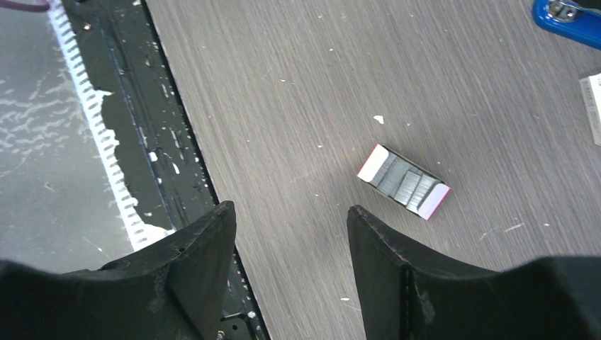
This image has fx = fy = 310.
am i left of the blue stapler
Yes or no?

Yes.

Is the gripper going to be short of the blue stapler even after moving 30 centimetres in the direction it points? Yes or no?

No.

